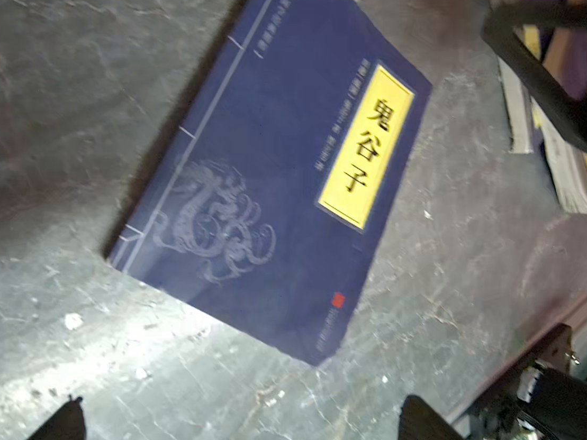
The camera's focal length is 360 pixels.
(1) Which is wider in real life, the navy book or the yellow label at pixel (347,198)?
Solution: the navy book
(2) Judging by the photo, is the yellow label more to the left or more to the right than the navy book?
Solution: right
